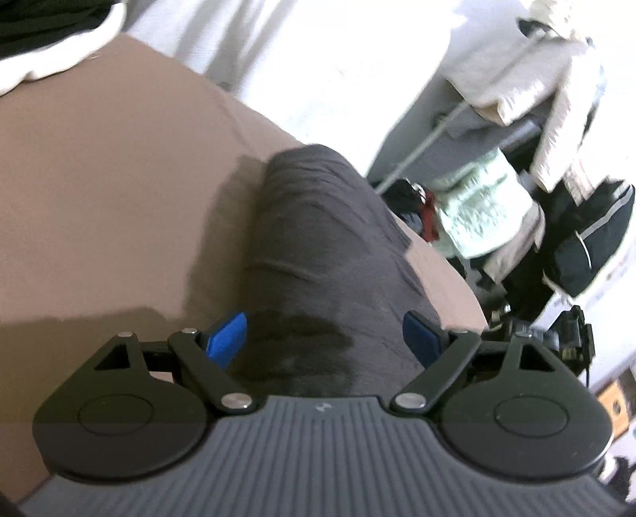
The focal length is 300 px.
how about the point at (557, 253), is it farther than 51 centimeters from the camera yes
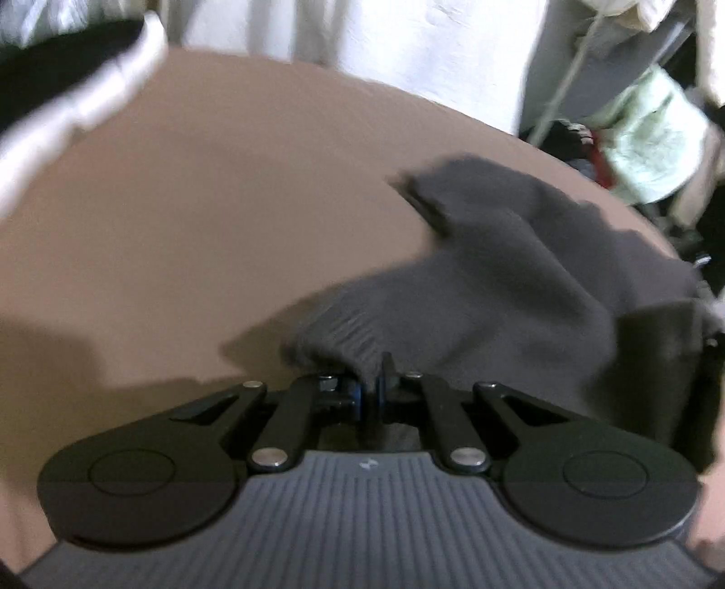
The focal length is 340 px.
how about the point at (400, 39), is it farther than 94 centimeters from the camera no
